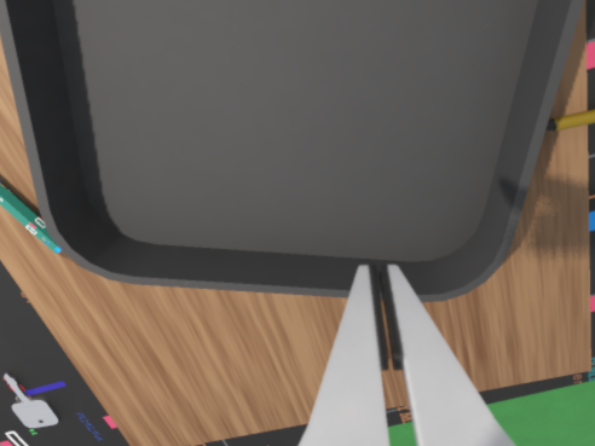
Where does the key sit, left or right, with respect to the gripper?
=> left
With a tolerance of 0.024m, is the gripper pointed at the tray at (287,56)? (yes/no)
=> no
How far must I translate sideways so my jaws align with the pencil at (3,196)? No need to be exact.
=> 0.20m to the left
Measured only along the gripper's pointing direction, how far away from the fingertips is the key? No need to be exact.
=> about 0.13m
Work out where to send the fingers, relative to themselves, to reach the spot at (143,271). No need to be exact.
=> 0.12m to the left; 0.07m down; 0.10m forward
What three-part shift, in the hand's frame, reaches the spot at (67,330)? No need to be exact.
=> 0.19m to the left; 0.14m down; 0.13m forward
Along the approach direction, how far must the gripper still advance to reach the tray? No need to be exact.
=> about 0.13m
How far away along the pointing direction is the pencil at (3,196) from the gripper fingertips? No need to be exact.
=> about 0.12m
